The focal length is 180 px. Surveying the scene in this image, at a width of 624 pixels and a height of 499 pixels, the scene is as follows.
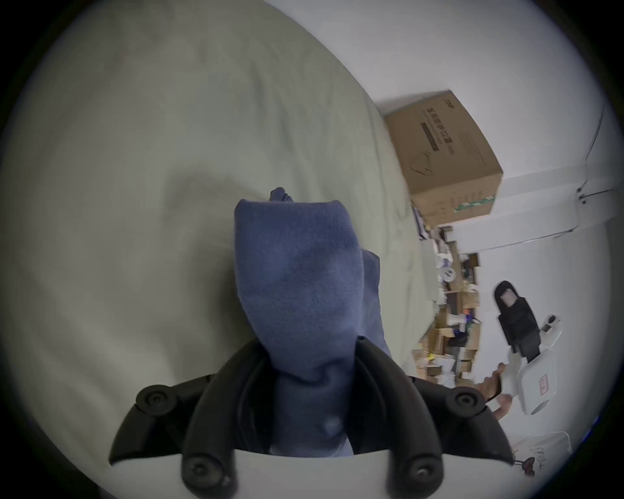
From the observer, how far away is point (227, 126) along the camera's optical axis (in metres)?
0.127

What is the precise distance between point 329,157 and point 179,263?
232 millimetres

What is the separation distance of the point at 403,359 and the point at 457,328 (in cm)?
171.7

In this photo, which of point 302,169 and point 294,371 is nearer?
point 294,371

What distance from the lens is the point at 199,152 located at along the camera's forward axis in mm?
108

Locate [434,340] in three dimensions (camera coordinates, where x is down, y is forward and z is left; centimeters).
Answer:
(70.1, 112.0, -94.8)

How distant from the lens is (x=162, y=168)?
87 millimetres

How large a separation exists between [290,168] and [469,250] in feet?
10.529

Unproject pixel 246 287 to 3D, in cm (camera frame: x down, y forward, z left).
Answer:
(1.4, 6.9, 2.6)

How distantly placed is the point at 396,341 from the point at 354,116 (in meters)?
0.558

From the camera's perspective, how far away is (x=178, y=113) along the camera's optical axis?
0.092m

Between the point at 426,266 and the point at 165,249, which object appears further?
the point at 426,266

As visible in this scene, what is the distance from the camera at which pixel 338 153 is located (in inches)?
10.52

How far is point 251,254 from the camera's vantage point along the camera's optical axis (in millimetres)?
69

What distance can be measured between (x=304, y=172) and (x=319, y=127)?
0.373 ft

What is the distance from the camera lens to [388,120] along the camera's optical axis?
0.871m

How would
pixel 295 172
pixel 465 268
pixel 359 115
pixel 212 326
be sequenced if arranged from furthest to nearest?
pixel 465 268
pixel 359 115
pixel 295 172
pixel 212 326

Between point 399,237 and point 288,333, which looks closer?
point 288,333

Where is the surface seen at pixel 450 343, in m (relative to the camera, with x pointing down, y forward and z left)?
(0.937, 1.358, -1.390)

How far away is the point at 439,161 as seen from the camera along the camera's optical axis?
0.665 meters

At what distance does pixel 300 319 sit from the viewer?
0.069 metres

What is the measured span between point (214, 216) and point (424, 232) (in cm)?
91.0

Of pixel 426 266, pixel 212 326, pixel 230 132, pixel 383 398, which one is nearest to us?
pixel 383 398
